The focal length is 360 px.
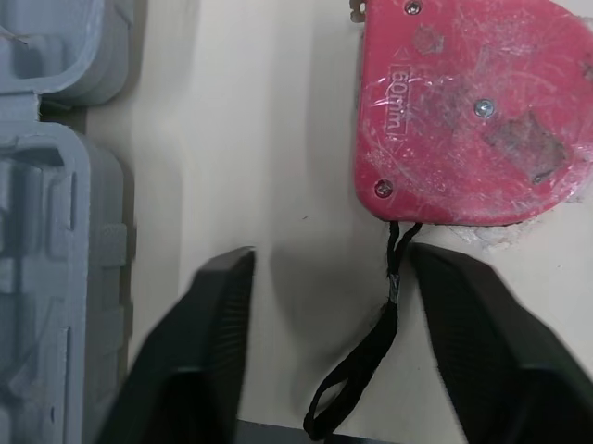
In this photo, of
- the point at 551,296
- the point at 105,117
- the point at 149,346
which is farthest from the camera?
the point at 105,117

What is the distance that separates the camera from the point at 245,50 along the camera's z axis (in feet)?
0.381

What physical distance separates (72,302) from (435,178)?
99mm

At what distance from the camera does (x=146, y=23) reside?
0.121 metres

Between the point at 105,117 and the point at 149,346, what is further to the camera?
the point at 105,117

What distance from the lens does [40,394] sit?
0.374 ft

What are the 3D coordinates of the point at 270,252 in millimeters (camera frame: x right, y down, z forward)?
(-9, 10, 111)

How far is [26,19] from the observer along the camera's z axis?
121 mm

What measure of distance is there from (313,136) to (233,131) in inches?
1.02

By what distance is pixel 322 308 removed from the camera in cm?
10.7

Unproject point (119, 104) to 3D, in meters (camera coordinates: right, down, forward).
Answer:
(-0.060, -0.040, 0.121)

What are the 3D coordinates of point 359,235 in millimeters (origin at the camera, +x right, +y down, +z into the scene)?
(18, 4, 106)

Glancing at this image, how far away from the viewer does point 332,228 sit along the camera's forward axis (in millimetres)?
108

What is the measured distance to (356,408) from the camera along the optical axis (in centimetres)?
10.4

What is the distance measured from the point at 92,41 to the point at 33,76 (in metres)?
0.032

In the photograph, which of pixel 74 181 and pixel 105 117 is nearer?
pixel 74 181

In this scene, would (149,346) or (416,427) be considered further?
(416,427)

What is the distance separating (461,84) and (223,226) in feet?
0.252

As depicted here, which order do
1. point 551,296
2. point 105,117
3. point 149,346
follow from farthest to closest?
1. point 105,117
2. point 551,296
3. point 149,346

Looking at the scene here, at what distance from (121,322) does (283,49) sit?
99 millimetres

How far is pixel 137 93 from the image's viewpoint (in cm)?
12.1

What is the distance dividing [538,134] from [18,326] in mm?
158

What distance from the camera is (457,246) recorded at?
4.00 inches
